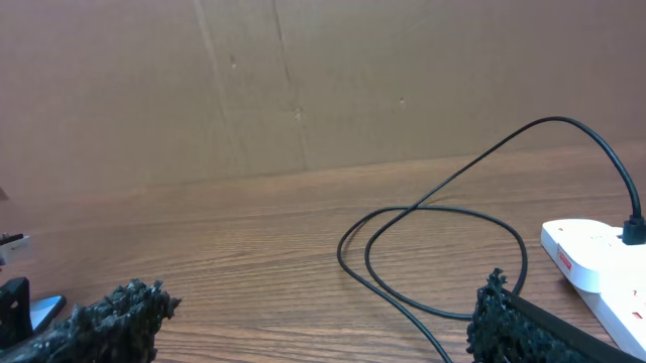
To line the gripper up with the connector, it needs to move 241mm right.
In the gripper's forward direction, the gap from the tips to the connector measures 142mm.
